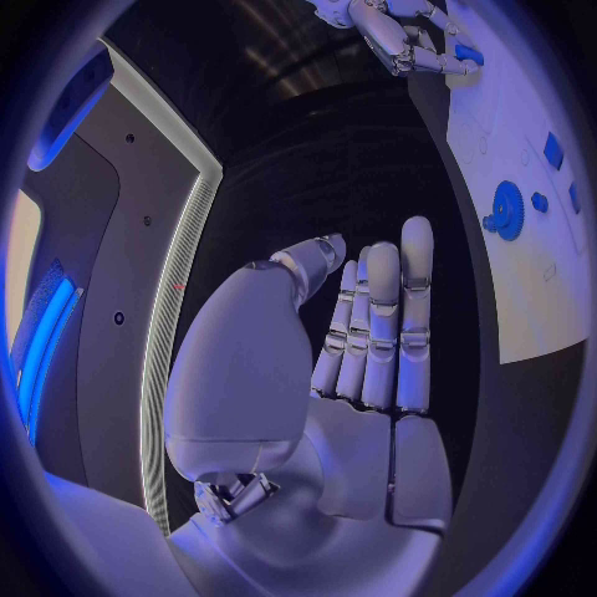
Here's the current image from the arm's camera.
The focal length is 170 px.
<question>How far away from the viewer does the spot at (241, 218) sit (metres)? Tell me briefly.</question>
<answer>Approximately 1.176m.</answer>
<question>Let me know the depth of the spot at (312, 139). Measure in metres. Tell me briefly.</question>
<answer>The depth is 1.052m.</answer>
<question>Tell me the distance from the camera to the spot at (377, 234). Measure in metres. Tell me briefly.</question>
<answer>The depth is 0.691m.</answer>
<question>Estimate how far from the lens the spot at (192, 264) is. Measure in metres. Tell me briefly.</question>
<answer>Around 1.376m.</answer>
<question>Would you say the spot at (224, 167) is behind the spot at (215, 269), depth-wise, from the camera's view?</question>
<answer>Yes</answer>
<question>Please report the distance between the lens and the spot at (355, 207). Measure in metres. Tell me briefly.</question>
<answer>The depth is 0.772m.</answer>
